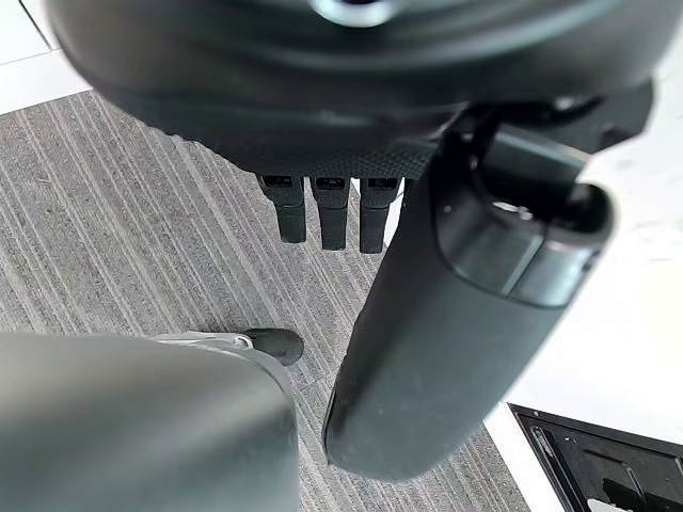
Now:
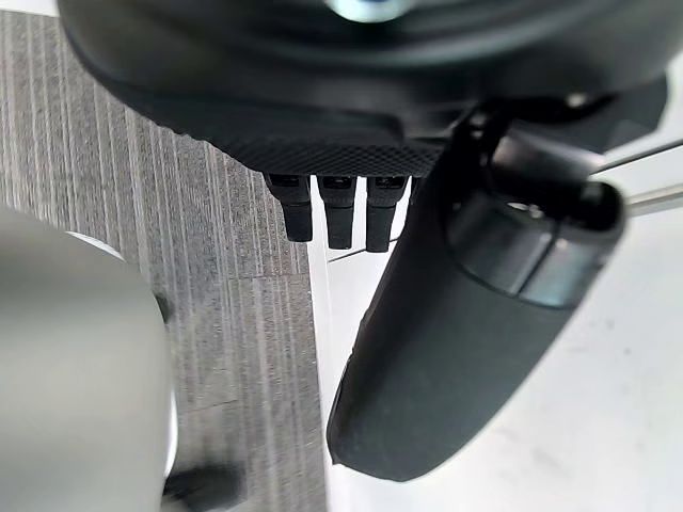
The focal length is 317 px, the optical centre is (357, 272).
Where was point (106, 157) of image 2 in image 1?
[180, 190]
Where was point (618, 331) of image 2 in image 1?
out of view
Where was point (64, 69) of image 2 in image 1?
[116, 131]
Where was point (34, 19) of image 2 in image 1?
[74, 99]
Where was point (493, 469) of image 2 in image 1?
[641, 263]
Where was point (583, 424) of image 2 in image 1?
out of view
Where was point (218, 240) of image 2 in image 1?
hidden
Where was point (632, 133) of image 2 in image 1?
on the gripper
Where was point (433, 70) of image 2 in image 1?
on the gripper
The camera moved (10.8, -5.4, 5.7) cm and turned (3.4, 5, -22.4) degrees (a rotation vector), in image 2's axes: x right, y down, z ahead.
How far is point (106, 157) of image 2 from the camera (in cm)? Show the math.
Same point in image 1: (180, 190)
Lens distortion: small
With the camera's turn undone = (180, 190) rotated by (-3.4, -5, 22.4) degrees = (190, 138)
Parallax in x = 190 - 106 = 84 px
Pixels from centre = 190 - 357 = -167 px
Depth = (focal length × move right - pixels from centre × move ahead) / parallax = (317 × 10.8 - (-167) × 5.7) / 84 = (3423.6 - (-951.9)) / 84 = 4375.5 / 84 = 52.1 cm
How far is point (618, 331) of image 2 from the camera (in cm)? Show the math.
Same point in image 1: out of view, so can't triangulate
Estimated depth ≈ 17.4 cm
